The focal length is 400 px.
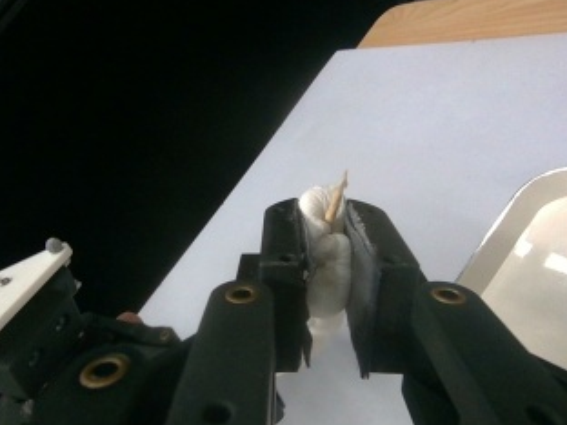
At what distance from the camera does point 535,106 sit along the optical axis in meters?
0.274

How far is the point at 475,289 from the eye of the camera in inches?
8.83

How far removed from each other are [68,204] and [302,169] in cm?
67.2

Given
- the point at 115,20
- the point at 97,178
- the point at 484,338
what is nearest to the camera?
the point at 484,338

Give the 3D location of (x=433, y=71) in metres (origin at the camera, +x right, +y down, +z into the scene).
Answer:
(0.139, -0.131, 0.365)

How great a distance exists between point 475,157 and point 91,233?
2.776ft

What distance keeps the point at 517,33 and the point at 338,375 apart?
32.8cm

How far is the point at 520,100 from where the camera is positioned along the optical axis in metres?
0.285

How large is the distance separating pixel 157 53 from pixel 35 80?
252mm

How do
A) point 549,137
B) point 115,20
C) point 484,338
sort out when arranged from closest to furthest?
1. point 484,338
2. point 549,137
3. point 115,20

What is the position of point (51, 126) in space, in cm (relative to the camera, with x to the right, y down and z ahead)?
(-48.7, -18.1, 82.3)

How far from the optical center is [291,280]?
0.251ft

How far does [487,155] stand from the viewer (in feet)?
0.912

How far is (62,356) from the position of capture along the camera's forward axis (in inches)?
6.98

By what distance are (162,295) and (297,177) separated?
219 millimetres

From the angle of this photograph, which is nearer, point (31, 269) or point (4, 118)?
point (31, 269)

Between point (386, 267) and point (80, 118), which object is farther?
point (80, 118)

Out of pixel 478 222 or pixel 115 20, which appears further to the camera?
pixel 115 20

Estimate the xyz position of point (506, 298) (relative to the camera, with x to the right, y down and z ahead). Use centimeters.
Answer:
(12.4, 4.8, 21.9)

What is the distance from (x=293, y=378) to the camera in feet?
0.936

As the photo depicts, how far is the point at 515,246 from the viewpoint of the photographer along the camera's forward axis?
0.751 ft

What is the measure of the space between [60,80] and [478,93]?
804mm

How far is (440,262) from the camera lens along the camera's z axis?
258 millimetres
